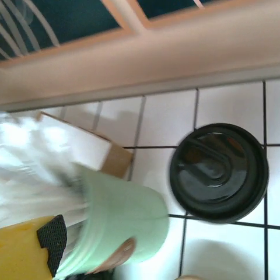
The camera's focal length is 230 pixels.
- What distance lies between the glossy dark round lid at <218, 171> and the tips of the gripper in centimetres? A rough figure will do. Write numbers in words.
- ten centimetres
